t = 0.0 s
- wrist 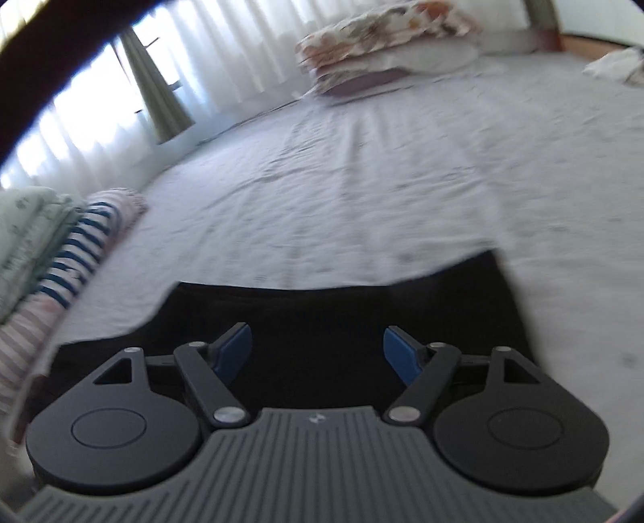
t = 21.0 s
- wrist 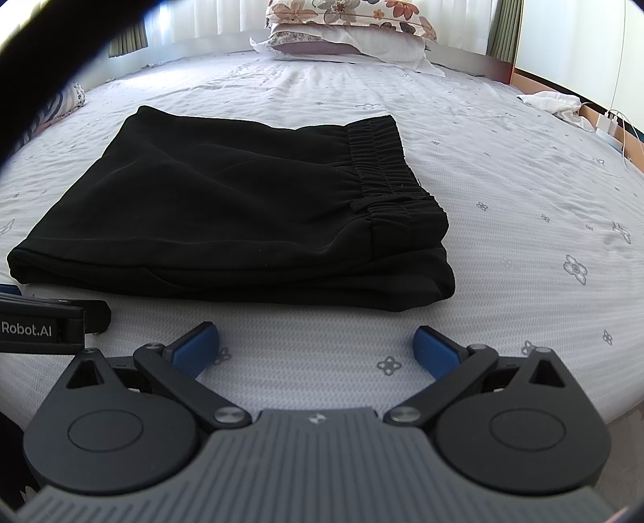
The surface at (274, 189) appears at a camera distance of 7.8 in.
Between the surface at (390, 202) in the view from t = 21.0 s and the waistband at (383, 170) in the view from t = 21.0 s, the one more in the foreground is the surface at (390, 202) in the view from t = 21.0 s.
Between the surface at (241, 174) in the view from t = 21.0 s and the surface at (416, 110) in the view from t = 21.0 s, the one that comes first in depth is the surface at (241, 174) in the view from t = 21.0 s.
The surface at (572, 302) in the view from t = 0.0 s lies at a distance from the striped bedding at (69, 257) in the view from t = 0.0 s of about 39.6 in.
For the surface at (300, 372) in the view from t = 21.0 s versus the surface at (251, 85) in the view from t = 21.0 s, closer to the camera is the surface at (300, 372) in the view from t = 21.0 s.
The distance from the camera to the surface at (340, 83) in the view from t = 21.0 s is 25.4 in.
